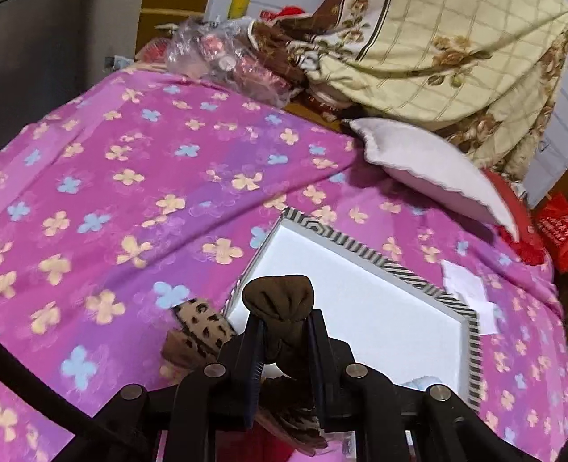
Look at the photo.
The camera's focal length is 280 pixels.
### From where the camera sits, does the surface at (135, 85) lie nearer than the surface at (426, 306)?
no

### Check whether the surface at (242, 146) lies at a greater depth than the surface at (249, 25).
no

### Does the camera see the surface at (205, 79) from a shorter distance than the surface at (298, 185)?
no

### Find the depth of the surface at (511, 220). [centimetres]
46.5

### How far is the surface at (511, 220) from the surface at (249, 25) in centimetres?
87.3

